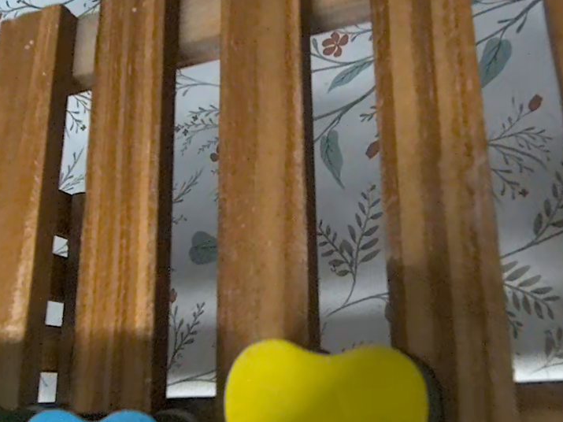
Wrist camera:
- farther from lens, point (464, 258) or point (235, 167): point (235, 167)
- point (248, 32) distance from lens: 0.146 m
- point (365, 235) range from camera: 0.269 m
- d(point (464, 258), point (365, 235)): 0.163 m
